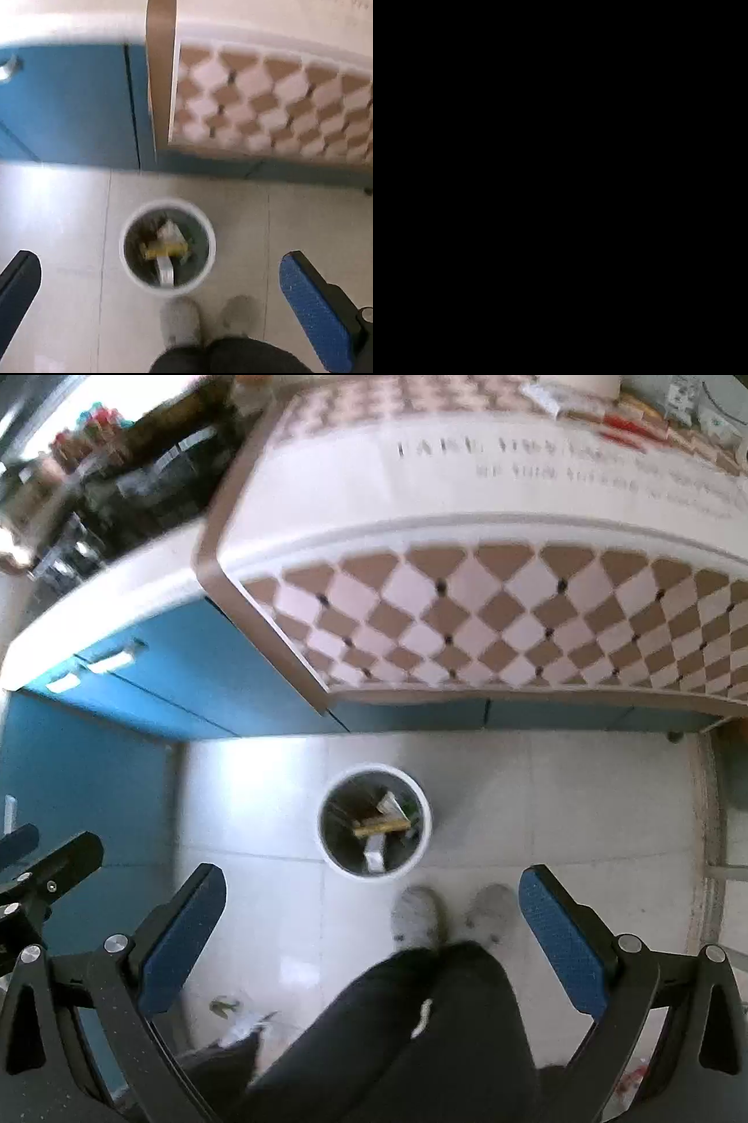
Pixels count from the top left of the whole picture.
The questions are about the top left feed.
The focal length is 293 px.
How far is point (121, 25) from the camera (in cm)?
30.6
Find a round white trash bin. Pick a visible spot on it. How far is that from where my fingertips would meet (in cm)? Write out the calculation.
Where the fingertips would meet: at (156, 243), depth ≈ 13.1 cm
Round white trash bin: at (206, 226), depth ≈ 73.8 cm
Ahead = object depth - fingertip depth = 73.8 - 13.1 = 60.7 cm
Right of the fingertips ≈ 12.6 cm
Down from the fingertips ≈ 11.7 cm
Distance = √(ahead² + right² + down²) = √(60.7² + 12.6² + 11.7²) = 63.1 cm
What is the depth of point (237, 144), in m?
0.537
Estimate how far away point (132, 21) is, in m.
0.303
